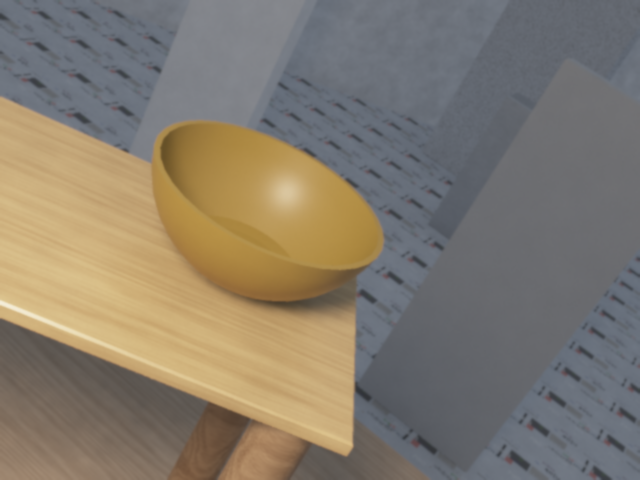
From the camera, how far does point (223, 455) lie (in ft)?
1.806

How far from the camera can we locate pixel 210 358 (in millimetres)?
369

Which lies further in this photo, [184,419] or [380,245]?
[184,419]

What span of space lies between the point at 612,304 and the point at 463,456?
4.688 ft

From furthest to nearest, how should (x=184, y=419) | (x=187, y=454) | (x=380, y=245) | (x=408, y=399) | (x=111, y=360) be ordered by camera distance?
(x=408, y=399), (x=184, y=419), (x=187, y=454), (x=380, y=245), (x=111, y=360)

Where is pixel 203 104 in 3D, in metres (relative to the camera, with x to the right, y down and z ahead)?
(-0.298, -0.346, 2.212)

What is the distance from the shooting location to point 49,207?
1.332 ft

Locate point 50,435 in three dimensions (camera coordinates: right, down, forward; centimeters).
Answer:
(-19.6, 14.2, 62.9)

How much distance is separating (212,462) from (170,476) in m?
0.040

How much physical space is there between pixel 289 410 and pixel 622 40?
3004 millimetres

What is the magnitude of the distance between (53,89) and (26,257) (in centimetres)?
229.8

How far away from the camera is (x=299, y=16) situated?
80.09 inches

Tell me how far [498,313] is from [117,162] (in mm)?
1426

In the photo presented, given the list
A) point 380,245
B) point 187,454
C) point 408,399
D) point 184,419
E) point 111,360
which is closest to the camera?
point 111,360

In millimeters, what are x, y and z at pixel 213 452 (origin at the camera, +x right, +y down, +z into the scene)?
(-67, 134, 546)

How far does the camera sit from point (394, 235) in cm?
276.3

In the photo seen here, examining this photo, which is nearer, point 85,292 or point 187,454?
point 85,292

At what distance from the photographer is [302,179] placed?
1.553ft

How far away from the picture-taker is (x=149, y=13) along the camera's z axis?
10.868 feet

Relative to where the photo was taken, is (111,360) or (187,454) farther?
(187,454)

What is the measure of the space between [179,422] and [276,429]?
0.350 m

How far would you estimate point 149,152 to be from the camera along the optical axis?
2.332 metres

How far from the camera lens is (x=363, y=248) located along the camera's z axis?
43.7cm
